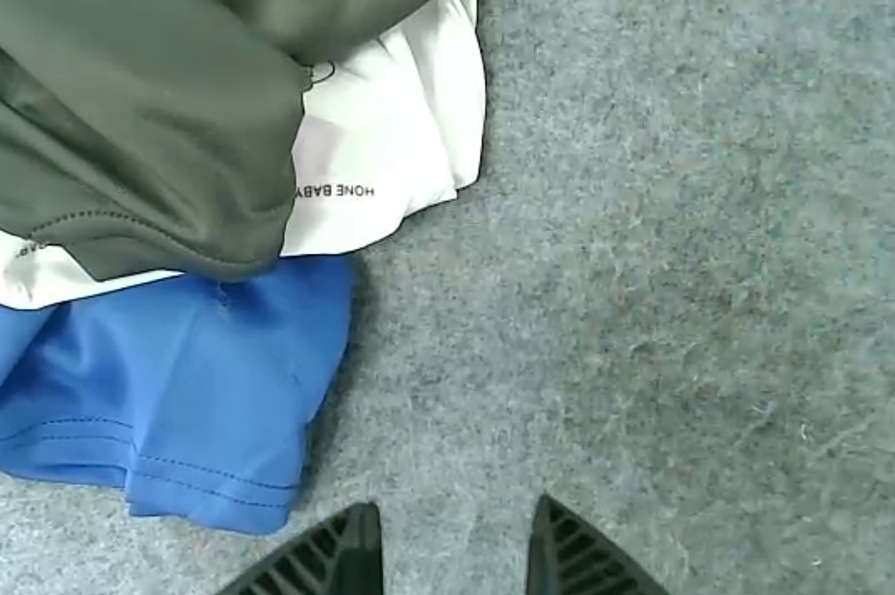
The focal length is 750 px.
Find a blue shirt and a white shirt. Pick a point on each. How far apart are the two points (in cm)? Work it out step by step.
Blue shirt: at (161, 401), depth ≈ 23.3 cm
White shirt: at (385, 151), depth ≈ 24.8 cm
Difference across the image ≈ 10.7 cm
Depth difference = 24.8 - 23.3 = 1.5 cm
Total distance = sqrt(difference across the image^2 + depth difference^2) = sqrt(10.7^2 + 1.5^2) = 10.8 cm
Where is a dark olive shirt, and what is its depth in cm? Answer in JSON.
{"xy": [92, 119], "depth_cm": 20.0}
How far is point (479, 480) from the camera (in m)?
0.265
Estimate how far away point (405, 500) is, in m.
0.266
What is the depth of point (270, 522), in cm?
24.1
